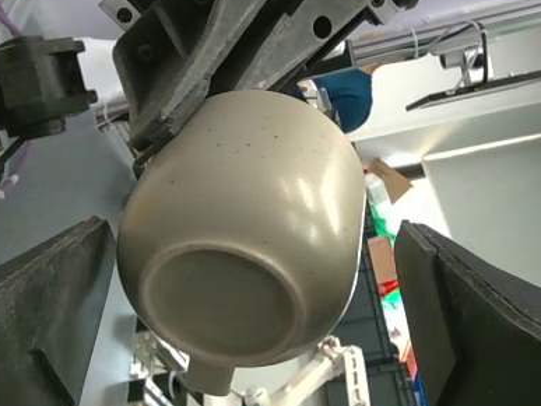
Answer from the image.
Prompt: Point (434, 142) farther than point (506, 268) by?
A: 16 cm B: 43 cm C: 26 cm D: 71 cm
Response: B: 43 cm

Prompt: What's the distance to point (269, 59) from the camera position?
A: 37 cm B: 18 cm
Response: B: 18 cm

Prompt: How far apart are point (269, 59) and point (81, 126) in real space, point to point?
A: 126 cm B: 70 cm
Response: B: 70 cm

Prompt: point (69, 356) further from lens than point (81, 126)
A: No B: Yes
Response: A: No

